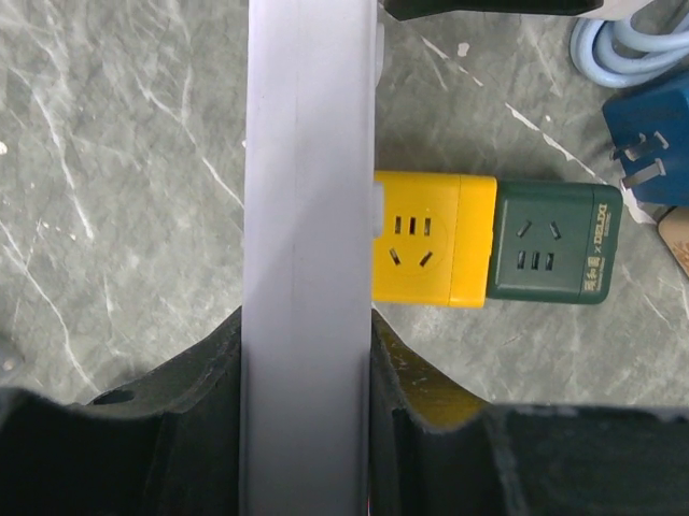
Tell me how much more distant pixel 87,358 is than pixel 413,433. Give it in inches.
8.5 in
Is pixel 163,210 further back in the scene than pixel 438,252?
yep
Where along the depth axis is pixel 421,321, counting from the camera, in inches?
10.9 in
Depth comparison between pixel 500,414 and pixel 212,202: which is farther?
pixel 212,202
